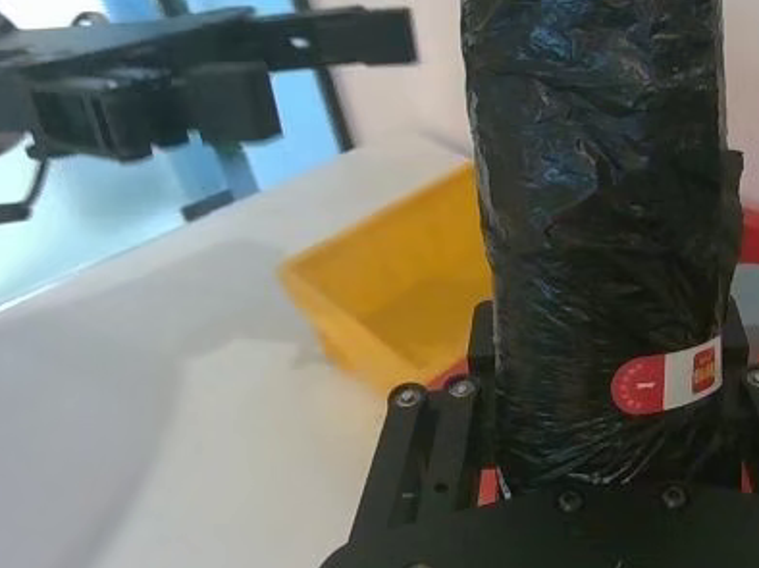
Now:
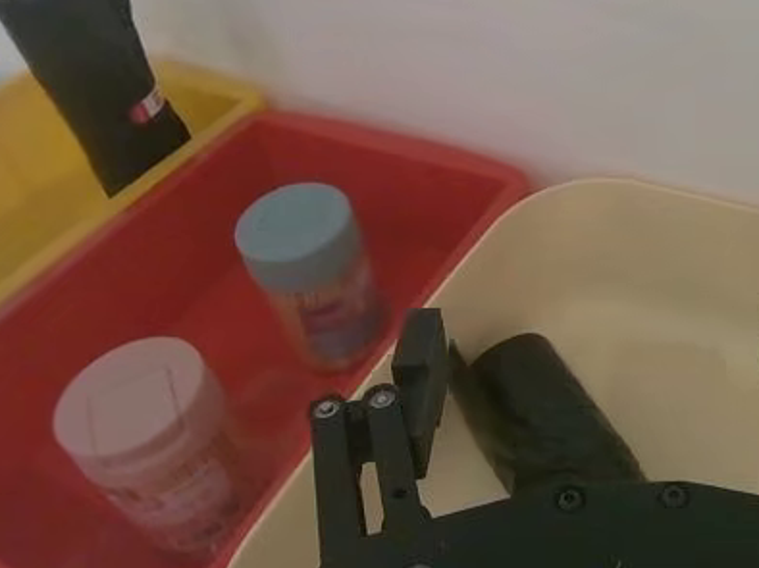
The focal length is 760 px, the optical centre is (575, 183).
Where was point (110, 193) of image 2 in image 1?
hidden
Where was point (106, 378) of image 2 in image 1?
hidden
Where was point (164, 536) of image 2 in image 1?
hidden
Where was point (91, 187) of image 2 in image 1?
hidden
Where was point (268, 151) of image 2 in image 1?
hidden
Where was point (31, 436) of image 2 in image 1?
hidden
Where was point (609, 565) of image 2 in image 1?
on the gripper
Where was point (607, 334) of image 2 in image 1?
out of view
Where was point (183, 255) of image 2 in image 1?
hidden
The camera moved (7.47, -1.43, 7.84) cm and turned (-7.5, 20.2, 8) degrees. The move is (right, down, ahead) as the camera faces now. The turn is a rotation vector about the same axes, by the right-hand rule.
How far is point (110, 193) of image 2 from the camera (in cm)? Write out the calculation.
Match in image 1: hidden, so can't triangulate
Depth: about 40.2 cm
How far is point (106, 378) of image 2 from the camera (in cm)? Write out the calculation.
Match in image 1: hidden, so can't triangulate
Depth: about 26.5 cm
